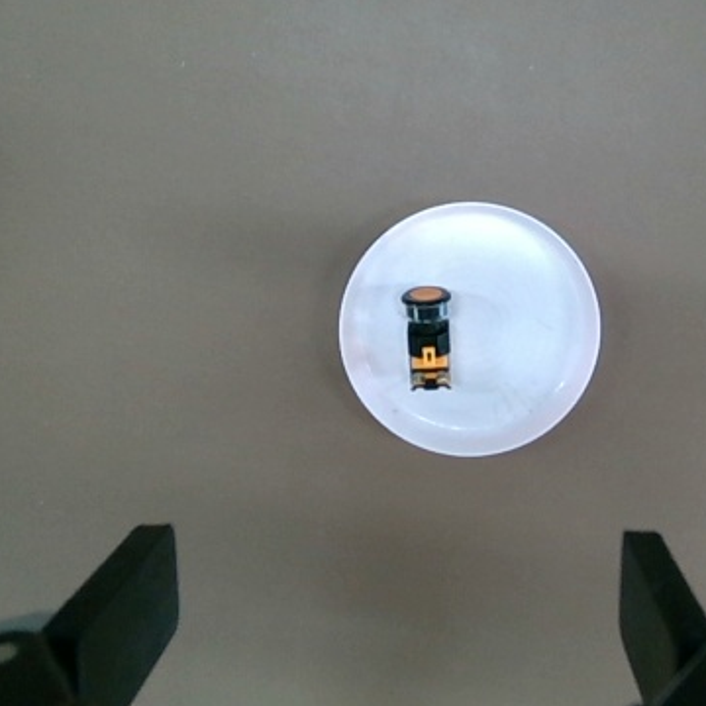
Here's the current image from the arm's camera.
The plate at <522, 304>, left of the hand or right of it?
right
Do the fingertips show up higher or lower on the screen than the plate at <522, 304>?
lower
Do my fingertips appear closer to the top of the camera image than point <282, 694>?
yes
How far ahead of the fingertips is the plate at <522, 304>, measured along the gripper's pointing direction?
approx. 384 mm
